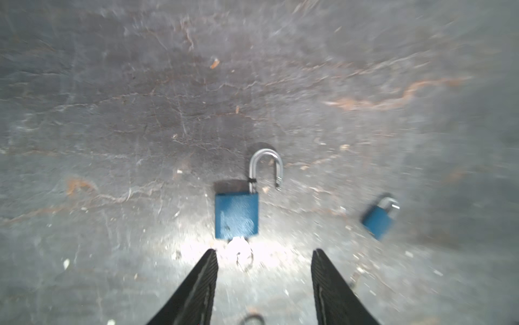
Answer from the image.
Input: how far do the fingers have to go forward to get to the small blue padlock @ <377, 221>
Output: about 7.6 centimetres
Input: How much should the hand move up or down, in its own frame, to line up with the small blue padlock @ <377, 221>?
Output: 5.1 centimetres down
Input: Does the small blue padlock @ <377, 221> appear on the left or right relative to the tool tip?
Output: right
